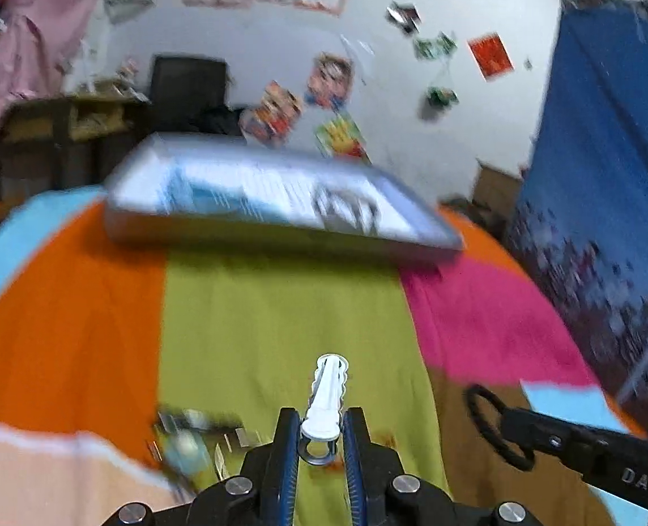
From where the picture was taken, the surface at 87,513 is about 10.9 centimeters away.
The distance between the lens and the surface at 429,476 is 21.1 centimeters.
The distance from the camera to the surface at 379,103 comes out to 211.7 centimeters.
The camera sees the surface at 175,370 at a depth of 21.3 centimeters.
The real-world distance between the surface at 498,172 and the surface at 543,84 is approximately 163.2 centimeters.
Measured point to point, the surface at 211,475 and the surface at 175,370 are 7.7 centimeters apart.
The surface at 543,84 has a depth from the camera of 222.8 centimeters.
